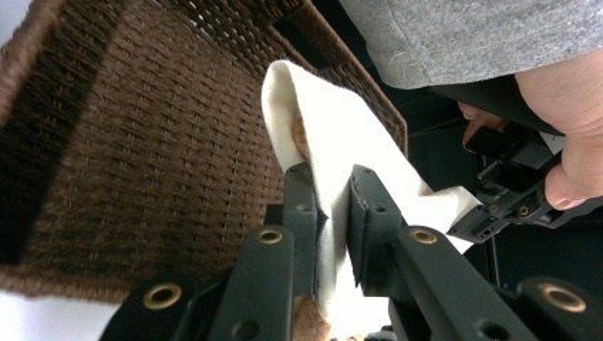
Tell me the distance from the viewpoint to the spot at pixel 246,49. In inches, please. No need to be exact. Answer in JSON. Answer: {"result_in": 13}
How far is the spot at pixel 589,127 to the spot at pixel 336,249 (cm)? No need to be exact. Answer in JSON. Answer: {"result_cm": 11}
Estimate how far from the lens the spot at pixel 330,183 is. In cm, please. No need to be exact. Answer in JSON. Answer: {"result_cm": 10}
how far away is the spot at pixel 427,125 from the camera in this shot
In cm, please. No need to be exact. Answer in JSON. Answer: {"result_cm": 141}
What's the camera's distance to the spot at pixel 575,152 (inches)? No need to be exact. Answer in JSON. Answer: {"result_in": 5}
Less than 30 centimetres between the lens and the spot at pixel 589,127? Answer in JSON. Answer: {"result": true}
